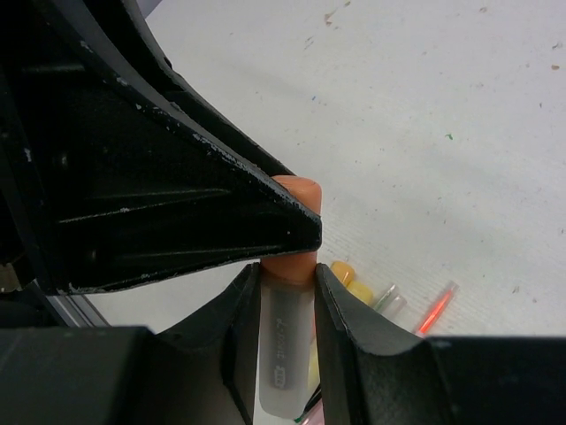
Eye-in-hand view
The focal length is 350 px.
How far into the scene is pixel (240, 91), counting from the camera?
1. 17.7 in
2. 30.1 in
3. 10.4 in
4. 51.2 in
1

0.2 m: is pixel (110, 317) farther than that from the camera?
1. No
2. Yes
2

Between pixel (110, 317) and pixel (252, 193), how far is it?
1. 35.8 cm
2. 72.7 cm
1

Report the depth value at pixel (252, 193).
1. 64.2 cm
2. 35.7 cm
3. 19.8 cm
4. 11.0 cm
4

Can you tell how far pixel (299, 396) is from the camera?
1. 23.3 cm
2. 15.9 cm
2

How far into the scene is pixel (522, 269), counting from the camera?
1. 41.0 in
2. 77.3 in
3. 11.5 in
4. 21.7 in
3

